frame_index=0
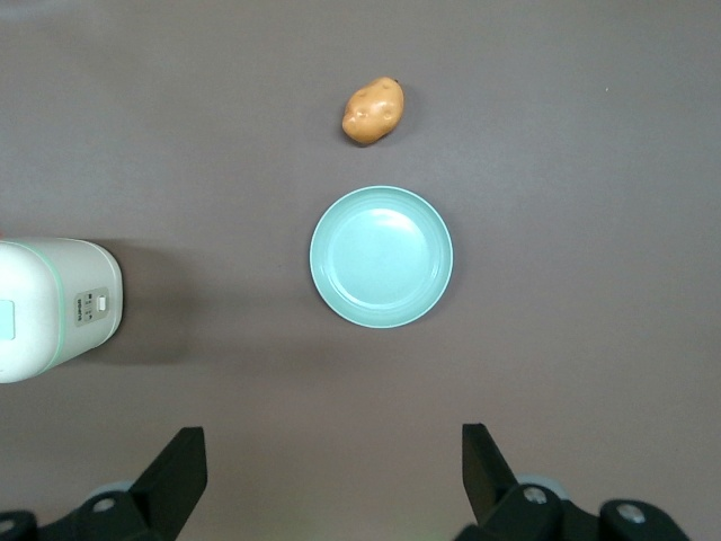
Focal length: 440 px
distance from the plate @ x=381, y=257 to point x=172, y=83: 38.3 centimeters
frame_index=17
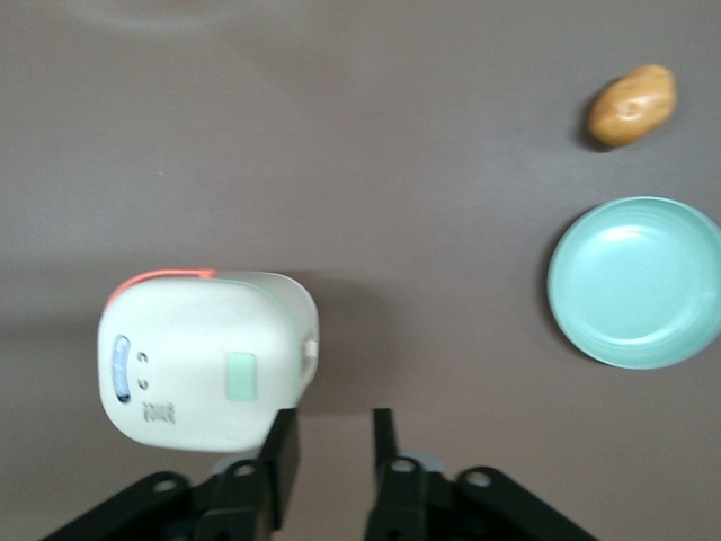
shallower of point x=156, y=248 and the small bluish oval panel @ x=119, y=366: the small bluish oval panel @ x=119, y=366
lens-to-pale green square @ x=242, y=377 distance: 38.2 centimeters
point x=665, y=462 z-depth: 52.4 centimeters
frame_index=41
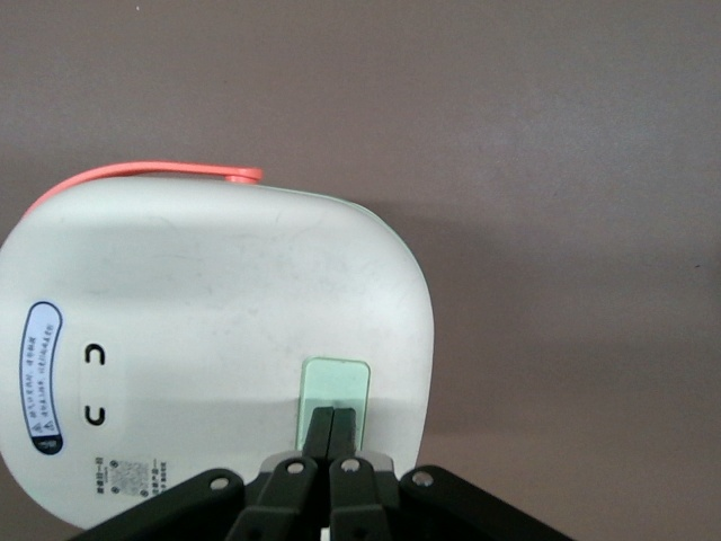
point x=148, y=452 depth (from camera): 17.1 centimeters
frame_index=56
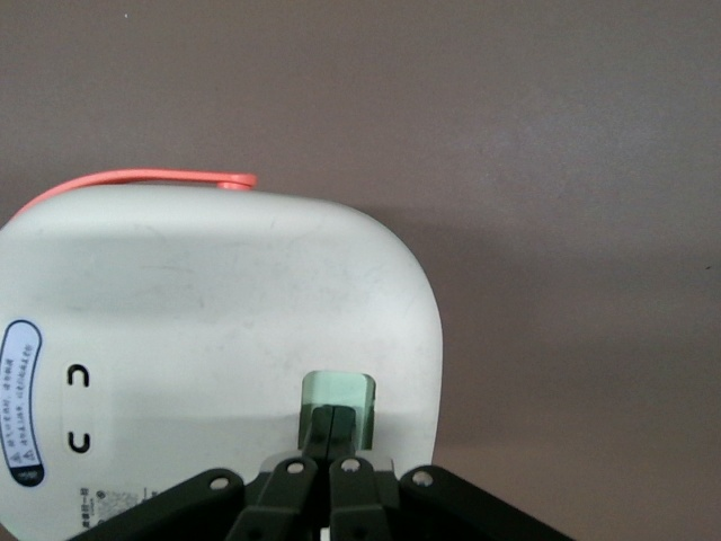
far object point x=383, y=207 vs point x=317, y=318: point x=383, y=207
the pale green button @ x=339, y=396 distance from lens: 15.0 centimeters
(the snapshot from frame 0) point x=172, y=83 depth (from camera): 60.7 centimeters
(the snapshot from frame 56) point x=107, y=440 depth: 15.5 centimeters
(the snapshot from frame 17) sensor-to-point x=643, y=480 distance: 52.9 centimeters
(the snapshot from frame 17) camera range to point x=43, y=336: 60.1 centimeters
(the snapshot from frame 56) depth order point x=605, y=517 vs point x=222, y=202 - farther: point x=605, y=517
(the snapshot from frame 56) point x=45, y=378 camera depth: 15.2 centimeters
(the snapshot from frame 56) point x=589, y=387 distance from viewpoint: 33.6 centimeters
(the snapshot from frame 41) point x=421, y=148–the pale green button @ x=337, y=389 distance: 21.8 centimeters
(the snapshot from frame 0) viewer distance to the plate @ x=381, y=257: 61.4 centimeters
